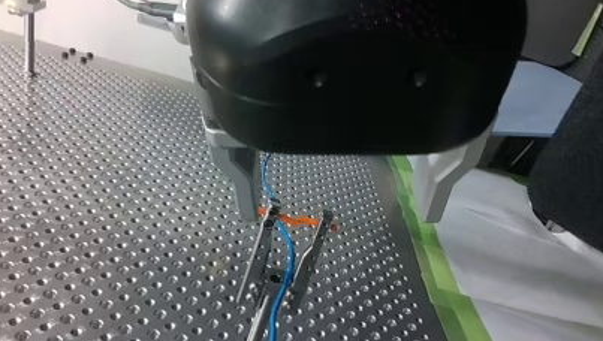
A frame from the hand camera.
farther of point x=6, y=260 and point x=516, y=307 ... point x=516, y=307
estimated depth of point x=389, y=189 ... 26.3 in
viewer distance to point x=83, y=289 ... 13.6 in
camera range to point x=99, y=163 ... 19.9 in
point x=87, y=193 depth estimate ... 17.8 in
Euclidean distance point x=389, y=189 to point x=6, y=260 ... 18.9 in
